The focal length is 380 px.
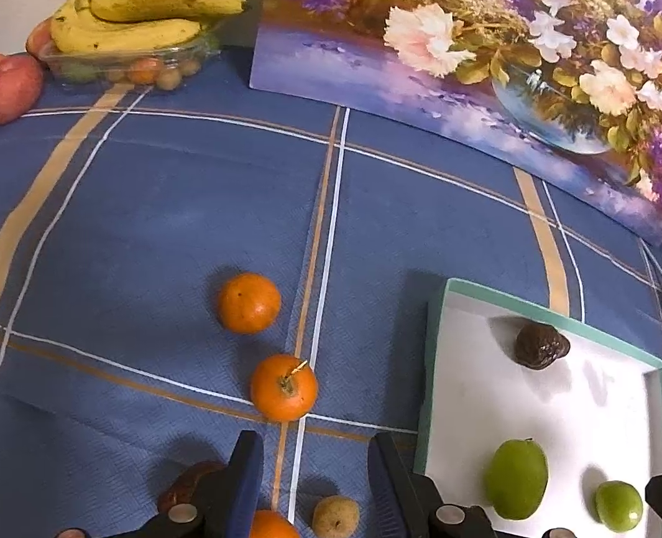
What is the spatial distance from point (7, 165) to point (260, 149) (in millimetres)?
228

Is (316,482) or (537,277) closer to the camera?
(316,482)

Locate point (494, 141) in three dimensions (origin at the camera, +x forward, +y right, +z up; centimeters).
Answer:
(36.1, 17.0, 14.0)

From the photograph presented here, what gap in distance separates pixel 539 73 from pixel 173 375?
40.1cm

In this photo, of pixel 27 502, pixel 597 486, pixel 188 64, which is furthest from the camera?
pixel 188 64

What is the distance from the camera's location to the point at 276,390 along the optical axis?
176 millimetres

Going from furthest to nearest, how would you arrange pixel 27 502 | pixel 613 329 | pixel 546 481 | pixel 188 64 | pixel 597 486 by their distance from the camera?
1. pixel 188 64
2. pixel 613 329
3. pixel 597 486
4. pixel 546 481
5. pixel 27 502

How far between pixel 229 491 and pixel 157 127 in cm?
30.1

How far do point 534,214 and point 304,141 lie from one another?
0.228m

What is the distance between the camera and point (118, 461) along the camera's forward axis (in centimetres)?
15.8

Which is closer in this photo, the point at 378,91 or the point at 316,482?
the point at 316,482

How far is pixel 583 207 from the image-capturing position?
0.386 metres

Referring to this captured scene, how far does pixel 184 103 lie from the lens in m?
0.310

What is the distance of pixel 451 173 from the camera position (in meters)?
0.334

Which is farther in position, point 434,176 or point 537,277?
point 434,176

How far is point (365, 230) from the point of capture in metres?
0.269

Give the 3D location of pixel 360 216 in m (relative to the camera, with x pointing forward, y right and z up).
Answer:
(0.275, 0.021, 0.039)

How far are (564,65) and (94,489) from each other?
19.55 inches

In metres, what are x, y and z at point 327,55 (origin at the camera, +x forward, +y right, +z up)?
(0.316, 0.000, 0.200)

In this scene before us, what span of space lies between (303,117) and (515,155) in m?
0.224

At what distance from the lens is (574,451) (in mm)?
220

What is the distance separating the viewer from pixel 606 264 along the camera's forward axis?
1.122 feet

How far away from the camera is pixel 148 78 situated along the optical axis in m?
0.309
